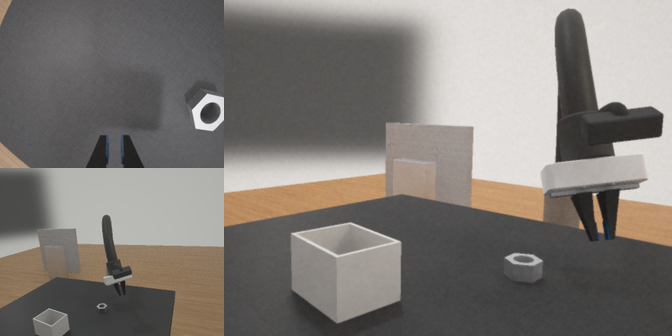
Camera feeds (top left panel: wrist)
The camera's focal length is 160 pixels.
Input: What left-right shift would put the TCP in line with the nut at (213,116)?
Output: Something like 10.9 centimeters to the right.
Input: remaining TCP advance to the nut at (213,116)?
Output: 1.8 centimeters more.
